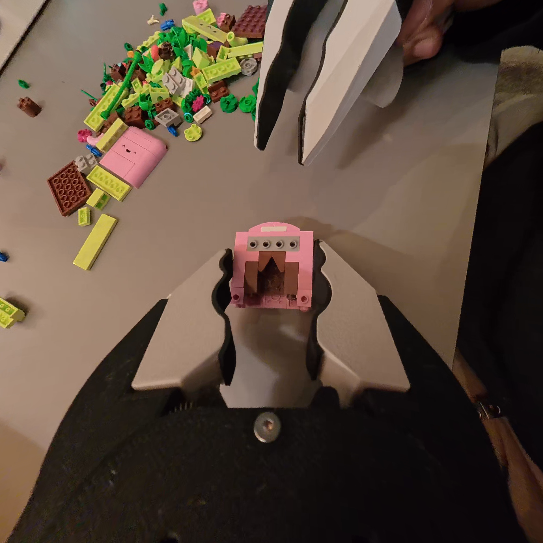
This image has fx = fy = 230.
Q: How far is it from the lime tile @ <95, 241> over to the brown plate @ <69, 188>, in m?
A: It's about 0.065 m.
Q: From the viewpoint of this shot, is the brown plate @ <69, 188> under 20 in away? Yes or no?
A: Yes
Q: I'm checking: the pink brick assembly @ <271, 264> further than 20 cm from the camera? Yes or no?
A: No
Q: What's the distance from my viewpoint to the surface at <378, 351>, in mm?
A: Estimated at 71 mm.
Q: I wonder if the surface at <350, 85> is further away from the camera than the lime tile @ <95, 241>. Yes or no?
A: No
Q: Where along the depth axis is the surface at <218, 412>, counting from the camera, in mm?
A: About 52 mm.
